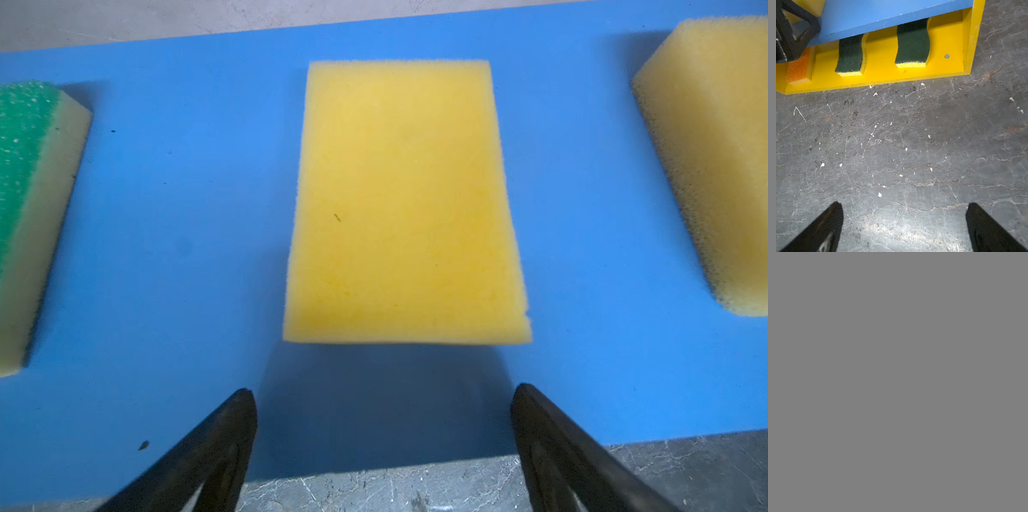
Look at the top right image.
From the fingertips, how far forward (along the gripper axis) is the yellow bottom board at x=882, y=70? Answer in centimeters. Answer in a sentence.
Along where the gripper points, the separation between its tips and the yellow bottom board at x=882, y=70 is 28.9 centimeters.
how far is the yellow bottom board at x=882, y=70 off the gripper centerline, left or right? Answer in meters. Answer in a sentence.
The off-center distance of the yellow bottom board at x=882, y=70 from the gripper centerline is 0.048 meters to the left.
